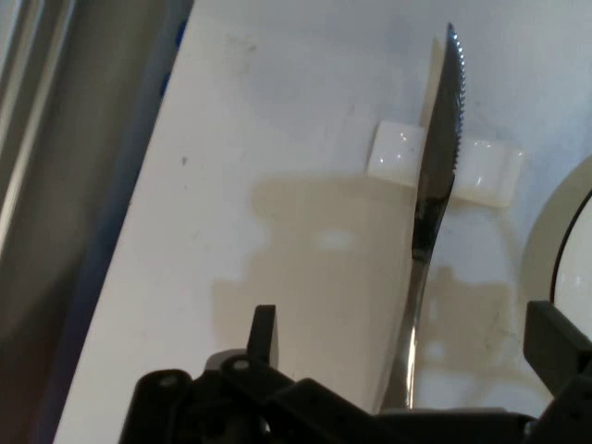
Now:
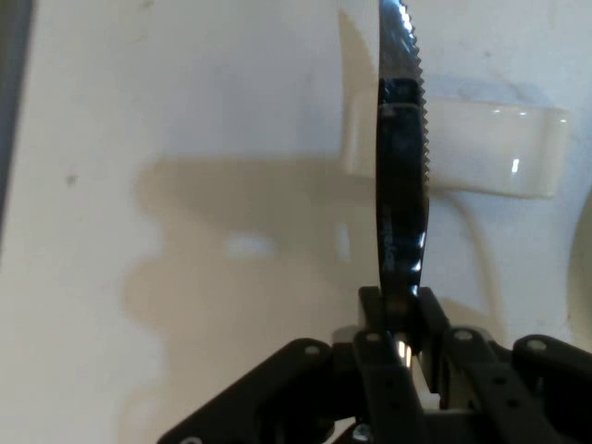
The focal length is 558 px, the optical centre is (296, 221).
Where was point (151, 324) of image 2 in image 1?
[223, 266]
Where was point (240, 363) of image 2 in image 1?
[279, 301]
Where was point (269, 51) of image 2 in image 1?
[325, 87]
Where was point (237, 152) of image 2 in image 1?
[295, 153]
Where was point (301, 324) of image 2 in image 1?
[324, 279]
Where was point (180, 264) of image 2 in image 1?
[247, 227]
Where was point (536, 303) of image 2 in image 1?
[494, 286]
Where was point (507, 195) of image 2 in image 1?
[477, 203]
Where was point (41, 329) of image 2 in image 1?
[150, 260]
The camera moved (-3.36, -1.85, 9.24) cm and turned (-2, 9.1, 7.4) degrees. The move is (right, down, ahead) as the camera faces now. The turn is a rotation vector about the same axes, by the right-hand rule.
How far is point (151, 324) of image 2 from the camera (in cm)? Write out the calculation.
In image 1: (223, 266)
Lens distortion: small
With the camera's turn undone = (223, 266) rotated by (2, -9.1, -7.4) degrees = (136, 263)
Parallax in y = 263 − 324 = -61 px
Pixels from centre = 263 − 221 = 42 px
Depth = (focal length × move down − pixels from centre × move ahead) / parallax = (558 × (-1.85) − 42 × 9.24) / (-61) = (-1032.3 − 388.08) / (-61) = -1420.38 / (-61) = 23.3 cm
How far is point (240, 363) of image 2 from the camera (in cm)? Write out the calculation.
In image 1: (279, 301)
Lens distortion: small
With the camera's turn undone = (279, 301) rotated by (2, -9.1, -7.4) degrees = (199, 290)
Parallax in y = 290 − 363 = -73 px
Pixels from centre = 290 − 221 = 69 px
Depth = (focal length × move down − pixels from centre × move ahead) / parallax = (558 × (-1.85) − 69 × 9.24) / (-73) = (-1032.3 − 637.56) / (-73) = -1669.86 / (-73) = 22.9 cm
